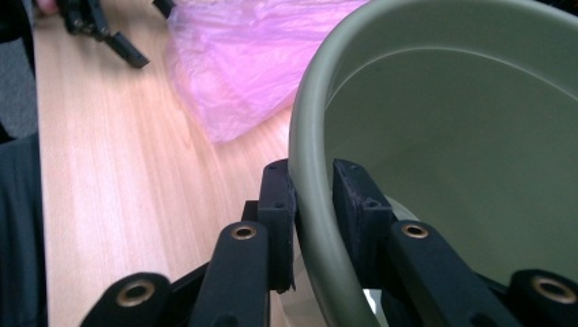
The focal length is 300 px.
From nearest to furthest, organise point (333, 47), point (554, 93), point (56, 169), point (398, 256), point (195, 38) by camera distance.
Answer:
point (398, 256) → point (333, 47) → point (554, 93) → point (56, 169) → point (195, 38)

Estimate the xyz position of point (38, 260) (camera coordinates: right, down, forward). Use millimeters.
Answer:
(-257, 101, 303)

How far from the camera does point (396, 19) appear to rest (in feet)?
0.539

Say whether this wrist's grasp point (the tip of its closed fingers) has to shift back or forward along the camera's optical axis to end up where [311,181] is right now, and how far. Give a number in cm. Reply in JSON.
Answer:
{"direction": "back", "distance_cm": 2.5}

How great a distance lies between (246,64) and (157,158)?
0.526 ft

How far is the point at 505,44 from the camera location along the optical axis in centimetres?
18.3

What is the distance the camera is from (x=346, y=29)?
13.9cm

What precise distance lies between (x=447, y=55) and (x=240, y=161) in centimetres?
19.8

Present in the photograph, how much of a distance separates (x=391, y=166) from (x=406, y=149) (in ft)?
0.060

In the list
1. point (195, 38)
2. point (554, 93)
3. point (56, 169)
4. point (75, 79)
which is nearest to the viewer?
point (554, 93)

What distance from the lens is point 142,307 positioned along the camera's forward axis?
5.2 centimetres

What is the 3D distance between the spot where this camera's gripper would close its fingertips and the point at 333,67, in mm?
49

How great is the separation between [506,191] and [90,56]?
418 millimetres

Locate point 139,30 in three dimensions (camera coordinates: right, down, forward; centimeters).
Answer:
(-18.1, -16.2, 35.9)

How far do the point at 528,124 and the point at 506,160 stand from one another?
0.027 meters

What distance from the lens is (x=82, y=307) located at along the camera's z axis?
0.711 ft

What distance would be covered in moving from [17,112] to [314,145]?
1332 millimetres

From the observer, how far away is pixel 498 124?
206 mm

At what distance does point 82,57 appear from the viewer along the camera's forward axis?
323 mm

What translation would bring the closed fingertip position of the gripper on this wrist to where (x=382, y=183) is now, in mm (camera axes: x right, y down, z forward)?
(69, 10, 132)

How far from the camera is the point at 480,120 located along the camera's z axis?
0.688ft

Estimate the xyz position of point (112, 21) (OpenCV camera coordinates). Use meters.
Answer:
(-0.214, -0.173, 0.358)

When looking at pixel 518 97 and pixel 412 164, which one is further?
pixel 412 164

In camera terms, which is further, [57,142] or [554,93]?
[57,142]

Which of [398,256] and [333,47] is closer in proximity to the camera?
[398,256]

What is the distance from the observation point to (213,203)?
0.895 ft

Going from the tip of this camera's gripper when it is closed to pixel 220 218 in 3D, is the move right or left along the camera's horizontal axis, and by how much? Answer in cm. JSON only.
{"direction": "left", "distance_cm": 7.0}
